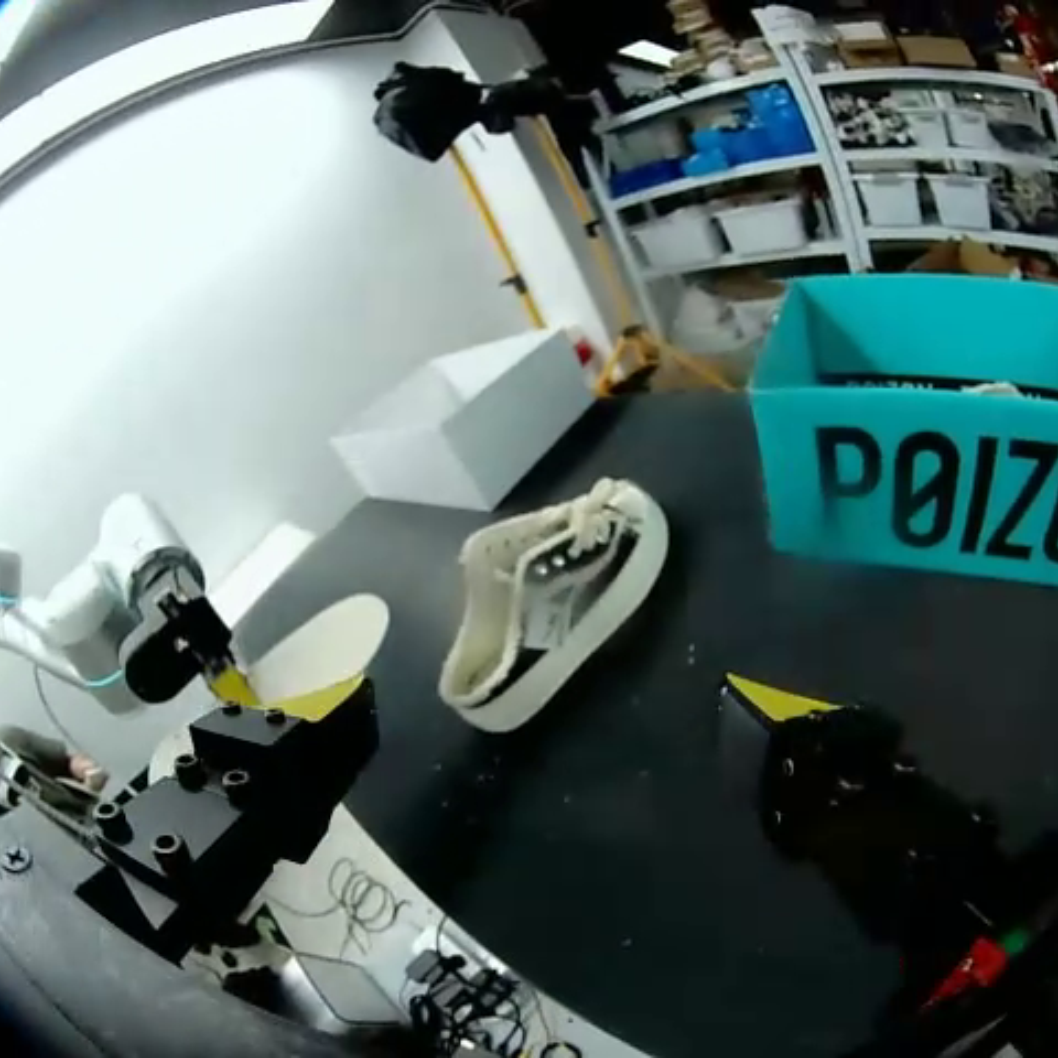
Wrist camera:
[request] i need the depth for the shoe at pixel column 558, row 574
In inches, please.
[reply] 13.9 inches
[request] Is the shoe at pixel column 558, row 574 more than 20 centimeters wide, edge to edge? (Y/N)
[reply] N
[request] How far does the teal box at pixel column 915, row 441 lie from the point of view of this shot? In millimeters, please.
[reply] 226 millimeters
